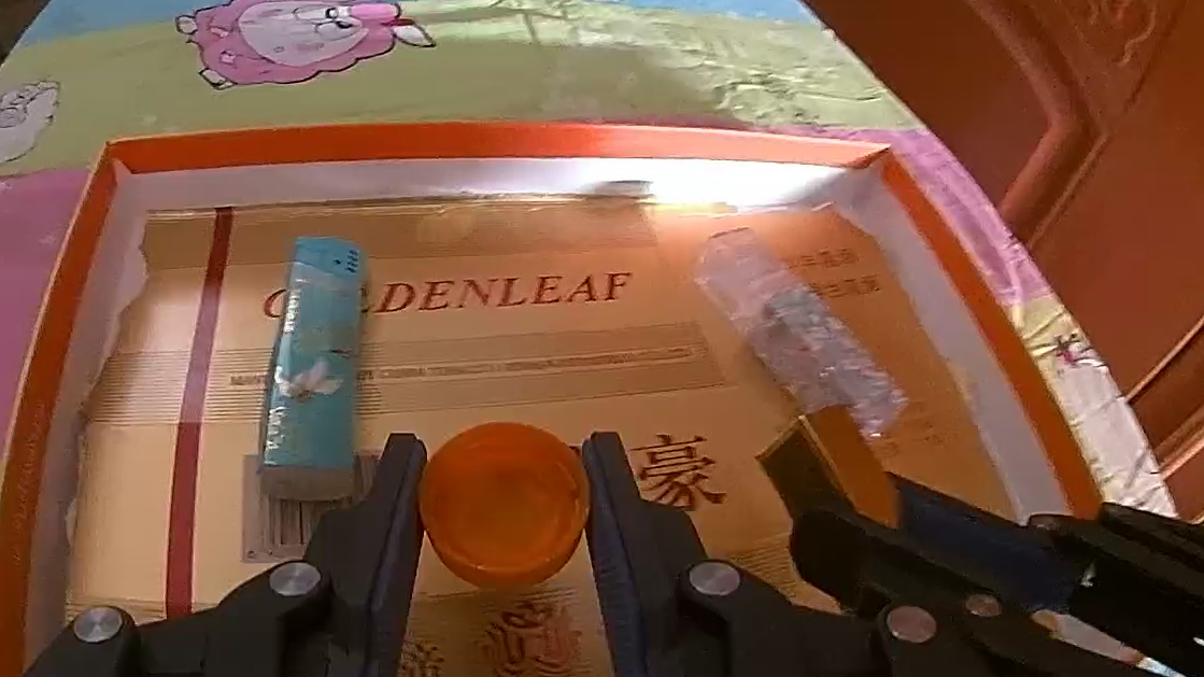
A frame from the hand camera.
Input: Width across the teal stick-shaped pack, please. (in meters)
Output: 0.021 metres
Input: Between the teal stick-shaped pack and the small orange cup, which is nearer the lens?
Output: The small orange cup
